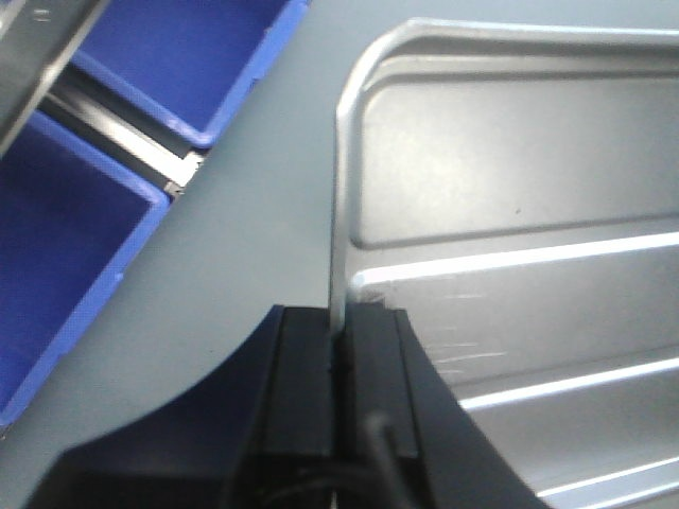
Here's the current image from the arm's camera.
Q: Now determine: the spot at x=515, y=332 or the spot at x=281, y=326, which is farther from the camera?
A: The spot at x=515, y=332, I'd say.
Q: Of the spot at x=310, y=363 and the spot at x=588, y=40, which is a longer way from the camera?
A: My answer is the spot at x=588, y=40.
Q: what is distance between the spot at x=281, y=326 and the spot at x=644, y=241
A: Approximately 13.7 centimeters.
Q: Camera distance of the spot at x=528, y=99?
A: Around 15.9 centimeters.
